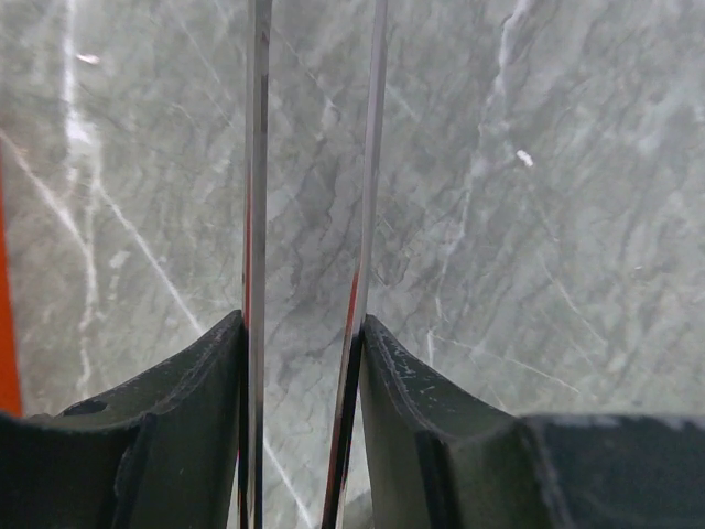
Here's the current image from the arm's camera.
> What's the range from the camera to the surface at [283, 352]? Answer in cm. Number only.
19.9
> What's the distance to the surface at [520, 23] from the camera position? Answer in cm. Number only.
20.3
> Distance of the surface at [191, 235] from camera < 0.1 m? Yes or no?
no
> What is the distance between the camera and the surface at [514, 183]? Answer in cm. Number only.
20.4
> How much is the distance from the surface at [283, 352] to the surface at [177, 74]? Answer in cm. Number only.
12.4
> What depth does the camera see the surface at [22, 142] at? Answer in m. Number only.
0.190
